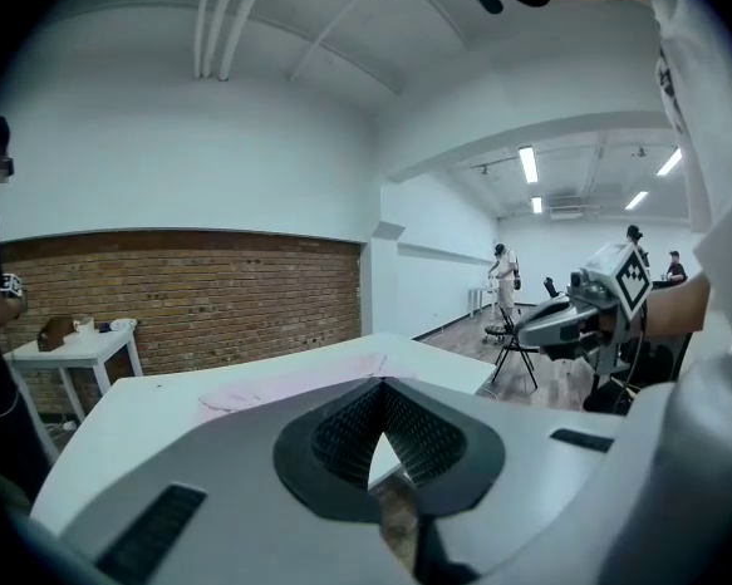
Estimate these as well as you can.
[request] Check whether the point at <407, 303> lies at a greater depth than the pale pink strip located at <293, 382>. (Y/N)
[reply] Y
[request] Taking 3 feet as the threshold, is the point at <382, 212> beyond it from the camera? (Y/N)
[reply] Y
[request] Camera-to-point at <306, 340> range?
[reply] 5.8 feet
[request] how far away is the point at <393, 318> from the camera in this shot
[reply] 7.3 feet
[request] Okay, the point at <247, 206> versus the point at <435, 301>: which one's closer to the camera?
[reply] the point at <247, 206>
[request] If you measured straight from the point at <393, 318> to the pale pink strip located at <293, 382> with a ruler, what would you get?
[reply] 5.8 feet
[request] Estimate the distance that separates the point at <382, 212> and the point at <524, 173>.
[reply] 11.7 feet
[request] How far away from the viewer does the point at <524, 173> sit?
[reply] 8.9 feet
